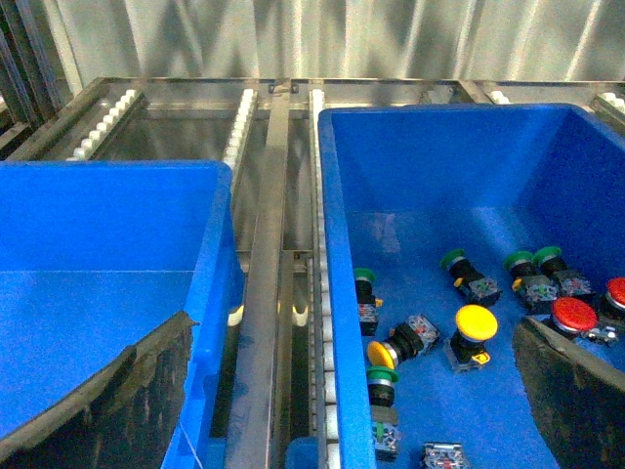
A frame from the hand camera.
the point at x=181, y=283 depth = 504 mm.
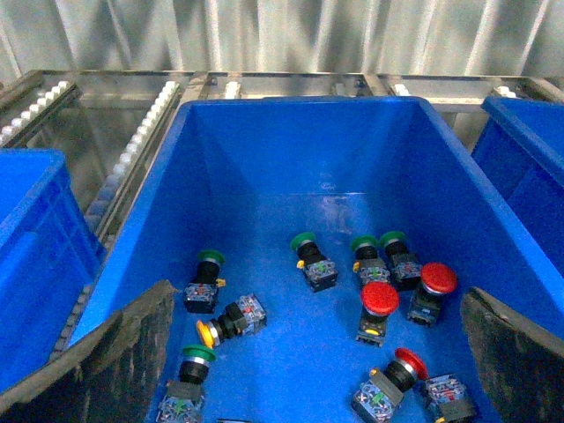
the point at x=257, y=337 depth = 422 mm.
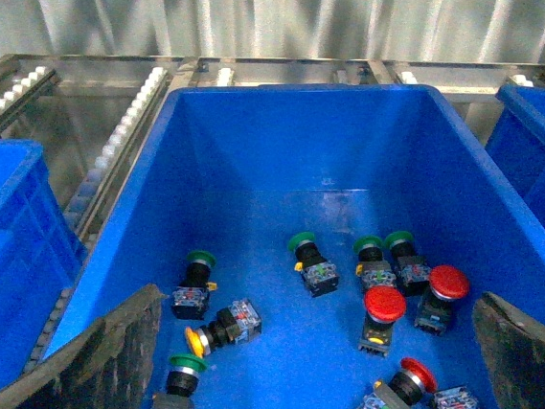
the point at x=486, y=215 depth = 366 mm.
